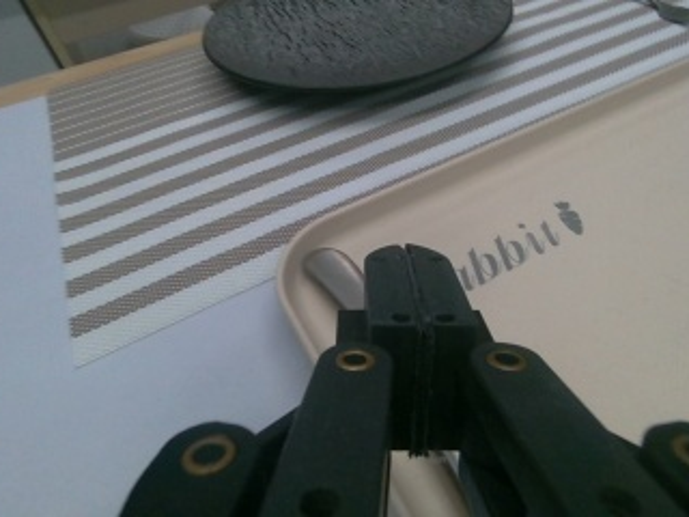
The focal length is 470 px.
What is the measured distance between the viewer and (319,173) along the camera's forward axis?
237 mm

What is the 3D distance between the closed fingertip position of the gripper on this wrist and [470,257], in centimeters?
8.4

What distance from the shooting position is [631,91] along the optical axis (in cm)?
24.2

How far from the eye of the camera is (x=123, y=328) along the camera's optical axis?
185 millimetres

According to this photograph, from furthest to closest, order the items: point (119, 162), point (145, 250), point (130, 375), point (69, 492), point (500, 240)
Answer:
point (119, 162) → point (145, 250) → point (500, 240) → point (130, 375) → point (69, 492)

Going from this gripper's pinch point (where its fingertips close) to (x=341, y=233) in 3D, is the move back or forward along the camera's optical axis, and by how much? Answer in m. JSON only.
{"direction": "forward", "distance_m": 0.085}

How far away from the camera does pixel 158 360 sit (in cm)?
17.4

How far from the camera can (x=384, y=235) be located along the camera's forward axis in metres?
0.201

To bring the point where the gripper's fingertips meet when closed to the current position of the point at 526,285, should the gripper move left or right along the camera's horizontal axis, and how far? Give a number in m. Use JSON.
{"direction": "right", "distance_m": 0.057}

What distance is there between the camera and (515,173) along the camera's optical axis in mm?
218

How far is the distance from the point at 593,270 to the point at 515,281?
0.100 feet

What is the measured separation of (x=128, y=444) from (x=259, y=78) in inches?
7.96

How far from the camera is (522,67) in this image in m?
0.287

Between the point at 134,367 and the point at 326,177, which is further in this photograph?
the point at 326,177

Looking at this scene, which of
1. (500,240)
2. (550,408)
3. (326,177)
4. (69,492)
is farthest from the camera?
(326,177)

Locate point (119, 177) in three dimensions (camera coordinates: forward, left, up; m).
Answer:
(0.254, 0.121, 0.044)

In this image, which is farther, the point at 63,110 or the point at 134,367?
the point at 63,110

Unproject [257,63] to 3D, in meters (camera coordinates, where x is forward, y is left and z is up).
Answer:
(0.291, 0.054, 0.121)

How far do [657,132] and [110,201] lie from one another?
0.279 m

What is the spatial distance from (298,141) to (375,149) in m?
0.045

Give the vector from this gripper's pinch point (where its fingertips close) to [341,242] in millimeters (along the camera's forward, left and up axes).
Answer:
(85, 14, 14)

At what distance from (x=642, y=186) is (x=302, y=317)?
16.1cm

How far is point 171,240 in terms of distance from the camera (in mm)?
216

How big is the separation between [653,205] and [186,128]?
24.9cm

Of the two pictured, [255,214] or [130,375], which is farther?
[255,214]

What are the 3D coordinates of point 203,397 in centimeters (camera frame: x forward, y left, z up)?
(16.2, 4.8, -4.8)

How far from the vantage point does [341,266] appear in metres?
0.184
